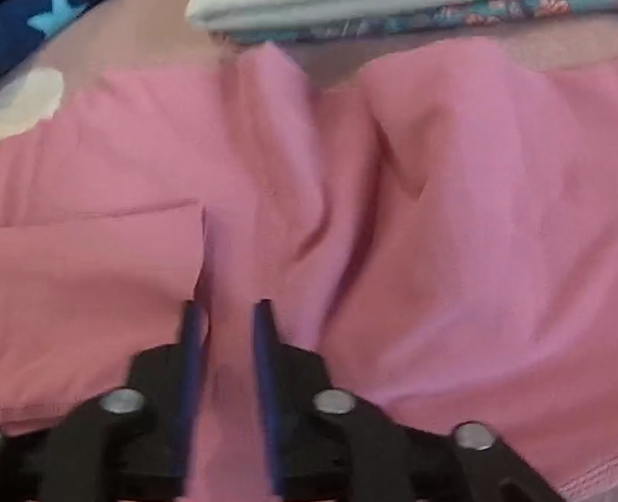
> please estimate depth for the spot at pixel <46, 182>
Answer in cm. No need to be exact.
19
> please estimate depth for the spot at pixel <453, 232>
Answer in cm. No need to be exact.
12
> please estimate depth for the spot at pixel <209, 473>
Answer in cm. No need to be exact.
12
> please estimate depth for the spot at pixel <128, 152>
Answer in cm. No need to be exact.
18
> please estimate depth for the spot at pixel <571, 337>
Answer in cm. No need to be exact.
12
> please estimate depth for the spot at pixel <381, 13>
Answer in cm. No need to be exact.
16
